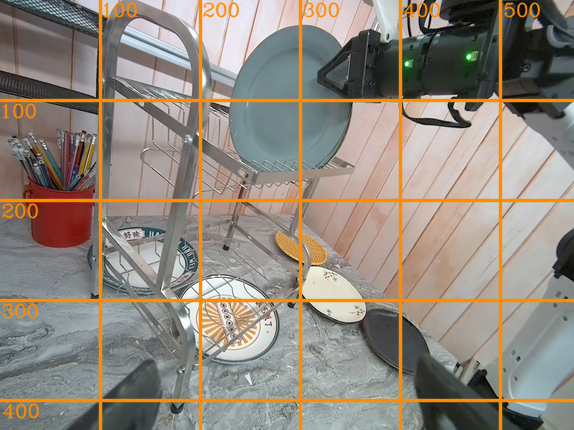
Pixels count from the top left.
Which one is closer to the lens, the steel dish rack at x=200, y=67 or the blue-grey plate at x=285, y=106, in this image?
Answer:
the steel dish rack
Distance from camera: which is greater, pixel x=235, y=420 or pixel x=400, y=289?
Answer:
pixel x=400, y=289
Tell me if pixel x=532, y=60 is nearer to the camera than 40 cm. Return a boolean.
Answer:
true
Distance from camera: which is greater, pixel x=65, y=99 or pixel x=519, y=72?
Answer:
pixel x=65, y=99
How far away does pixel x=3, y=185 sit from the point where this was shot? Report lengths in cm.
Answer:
50.0 cm
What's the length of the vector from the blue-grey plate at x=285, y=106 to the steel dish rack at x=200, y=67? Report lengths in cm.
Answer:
16.4 cm
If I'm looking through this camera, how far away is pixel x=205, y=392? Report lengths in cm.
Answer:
37.5 cm
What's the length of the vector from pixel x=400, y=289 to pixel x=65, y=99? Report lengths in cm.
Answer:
94.3 cm
